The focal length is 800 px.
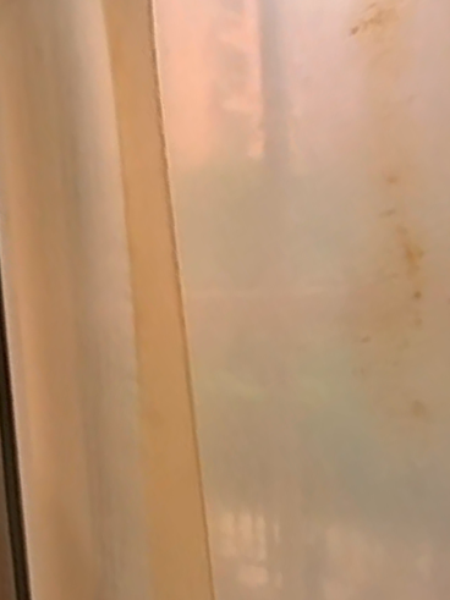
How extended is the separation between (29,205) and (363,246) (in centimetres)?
24.2

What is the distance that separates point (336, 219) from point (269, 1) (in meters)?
0.107

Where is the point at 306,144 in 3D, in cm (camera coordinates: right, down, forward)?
(3.8, -7.3, 37.5)

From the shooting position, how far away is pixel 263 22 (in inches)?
14.90

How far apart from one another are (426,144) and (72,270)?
252 millimetres

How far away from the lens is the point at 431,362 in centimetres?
35.8

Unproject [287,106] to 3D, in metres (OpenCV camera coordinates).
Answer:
(0.030, -0.091, 0.377)

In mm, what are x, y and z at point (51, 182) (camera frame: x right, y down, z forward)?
(-112, -76, 517)

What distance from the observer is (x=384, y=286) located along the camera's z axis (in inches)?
14.47

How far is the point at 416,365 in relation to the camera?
0.363 m

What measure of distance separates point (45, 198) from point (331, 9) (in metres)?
0.236

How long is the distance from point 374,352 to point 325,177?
0.281 ft

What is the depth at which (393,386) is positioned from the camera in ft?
1.223

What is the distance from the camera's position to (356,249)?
374 millimetres

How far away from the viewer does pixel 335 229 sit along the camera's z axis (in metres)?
0.377

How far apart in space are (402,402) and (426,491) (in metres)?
0.043

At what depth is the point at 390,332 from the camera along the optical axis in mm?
370

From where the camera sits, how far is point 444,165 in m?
0.338
